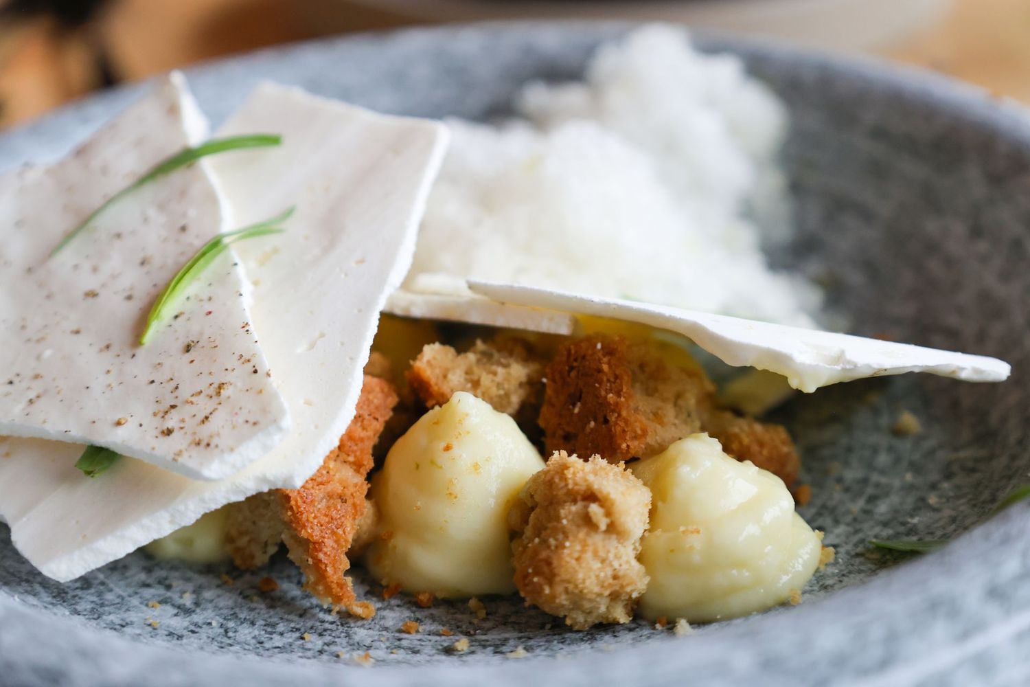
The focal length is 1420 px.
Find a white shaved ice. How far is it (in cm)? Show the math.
Pixel: (625, 187)
Opposite edges: (430, 196), (783, 181)
Apparent size = √((783 - 430)² + (196 - 181)²) = 353 px
Real size ≈ 6.2 cm
Distance from the camera = focal length × real size / apparent size = 1420 × 6.2 / 353 = 24.9 cm
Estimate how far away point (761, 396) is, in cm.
22.4
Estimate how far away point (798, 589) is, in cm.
18.5
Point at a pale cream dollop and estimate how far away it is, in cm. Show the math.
Pixel: (450, 501)
Opposite edges: (424, 591), (481, 402)
Apparent size = √((481 - 424)² + (591 - 402)²) = 197 px
Real size ≈ 2.7 cm
Distance from the camera = focal length × real size / apparent size = 1420 × 2.7 / 197 = 19.5 cm
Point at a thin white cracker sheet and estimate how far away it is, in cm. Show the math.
Pixel: (765, 339)
Opposite edges: (469, 286), (1000, 380)
Apparent size = √((1000 - 469)² + (380 - 286)²) = 539 px
Real size ≈ 7.1 cm
Distance from the camera = focal length × real size / apparent size = 1420 × 7.1 / 539 = 18.7 cm
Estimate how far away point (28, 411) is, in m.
0.186
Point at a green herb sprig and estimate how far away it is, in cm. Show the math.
Pixel: (172, 167)
Opposite edges: (51, 251), (275, 134)
Apparent size = √((275 - 51)² + (251 - 134)²) = 253 px
Real size ≈ 3.9 cm
Distance from the camera = focal length × real size / apparent size = 1420 × 3.9 / 253 = 21.9 cm
